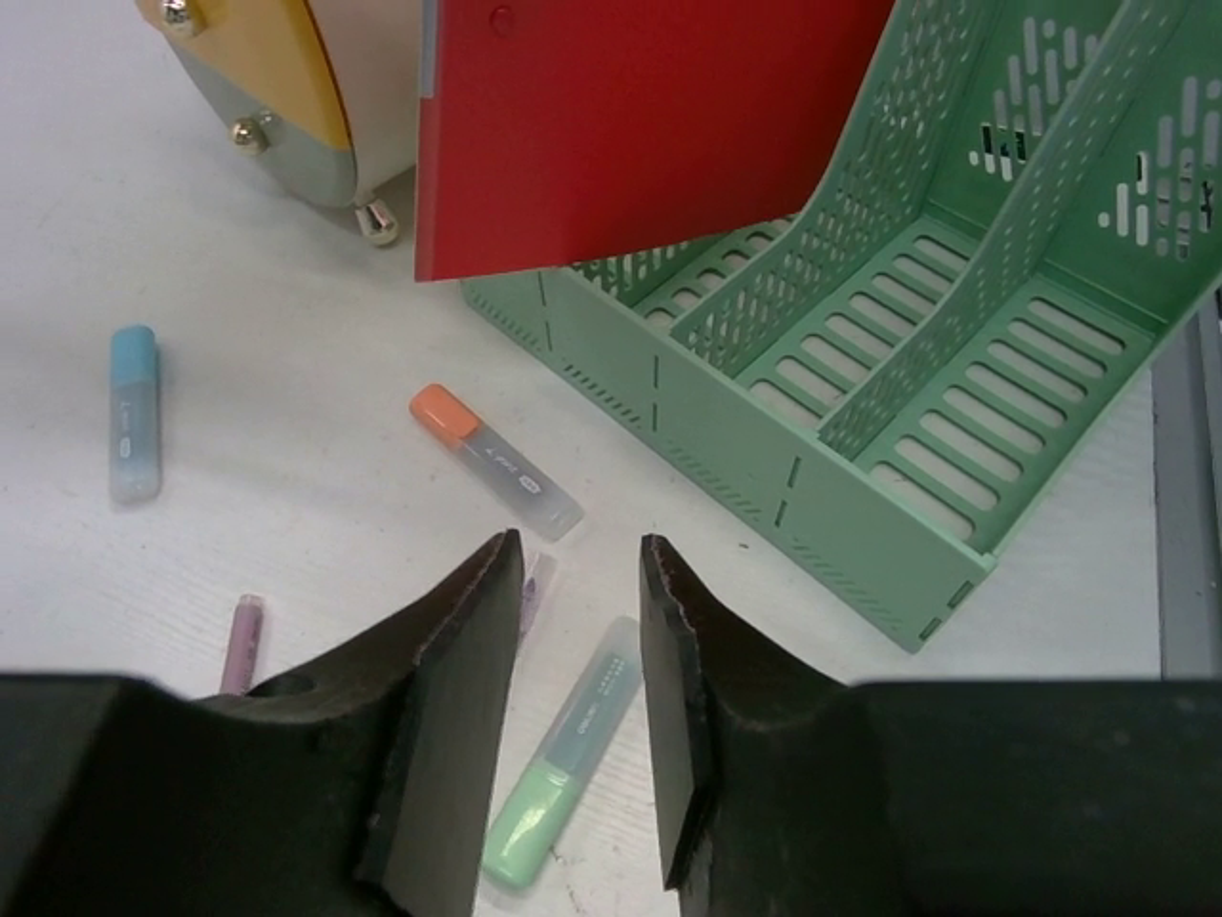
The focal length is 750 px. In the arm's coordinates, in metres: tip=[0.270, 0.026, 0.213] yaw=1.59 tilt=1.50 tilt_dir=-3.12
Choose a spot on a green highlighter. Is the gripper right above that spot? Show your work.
Green highlighter: at (541, 803)
Where the gripper would land: (611, 781)
Gap right in the image ≈ -0.028 m
Gap up in the image ≈ -0.011 m
Image right, in the arm's axes = (cos(yaw), sin(yaw)) = (cos(1.59), sin(1.59)) = (-0.019, 1.000)
Image up, in the arm's axes = (-sin(yaw), cos(yaw)) = (-1.000, -0.019)
Move = gap right · image right + gap up · image up = -0.028 · (-0.019, 1.000) + (-0.011) · (-1.000, -0.019) = (0.012, -0.028) m
New position = tip + move = (0.270, 0.026) + (0.012, -0.028) = (0.282, -0.002) m
Distance to move = √(0.012² + (-0.028)²) = 0.030 m
Lined up (within 0.02 m)? 0.030 ≥ 0.02, so no
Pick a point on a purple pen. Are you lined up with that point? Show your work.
Purple pen: at (249, 616)
Where the gripper would land: (611, 781)
Gap right in the image ≈ -0.173 m
Gap up in the image ≈ 0.072 m
Image right, in the arm's axes = (cos(yaw), sin(yaw)) = (cos(1.59), sin(1.59)) = (-0.019, 1.000)
Image up, in the arm's axes = (-sin(yaw), cos(yaw)) = (-1.000, -0.019)
Move = gap right · image right + gap up · image up = -0.173 · (-0.019, 1.000) + 0.072 · (-1.000, -0.019) = (-0.069, -0.174) m
New position = tip + move = (0.270, 0.026) + (-0.069, -0.174) = (0.201, -0.148) m
Distance to move = √((-0.069)² + (-0.174)²) = 0.187 m
Lined up (within 0.02 m)? 0.187 ≥ 0.02, so no
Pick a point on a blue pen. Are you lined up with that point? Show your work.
Blue pen: at (134, 344)
Where the gripper would land: (611, 781)
Gap right in the image ≈ -0.280 m
Gap up in the image ≈ 0.235 m
Image right, in the arm's axes = (cos(yaw), sin(yaw)) = (cos(1.59), sin(1.59)) = (-0.019, 1.000)
Image up, in the arm's axes = (-sin(yaw), cos(yaw)) = (-1.000, -0.019)
Move = gap right · image right + gap up · image up = -0.280 · (-0.019, 1.000) + 0.235 · (-1.000, -0.019) = (-0.230, -0.284) m
New position = tip + move = (0.270, 0.026) + (-0.230, -0.284) = (0.040, -0.258) m
Distance to move = √((-0.230)² + (-0.284)²) = 0.365 m
Lined up (within 0.02 m)? 0.365 ≥ 0.02, so no
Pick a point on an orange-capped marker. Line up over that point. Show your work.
Orange-capped marker: at (531, 495)
Where the gripper would land: (611, 781)
Gap right in the image ≈ -0.040 m
Gap up in the image ≈ 0.135 m
Image right, in the arm's axes = (cos(yaw), sin(yaw)) = (cos(1.59), sin(1.59)) = (-0.019, 1.000)
Image up, in the arm's axes = (-sin(yaw), cos(yaw)) = (-1.000, -0.019)
Move = gap right · image right + gap up · image up = -0.040 · (-0.019, 1.000) + 0.135 · (-1.000, -0.019) = (-0.134, -0.043) m
New position = tip + move = (0.270, 0.026) + (-0.134, -0.043) = (0.136, -0.017) m
Distance to move = √((-0.134)² + (-0.043)²) = 0.141 m
Lined up already (within 0.02 m)? 0.141 ≥ 0.02, so no
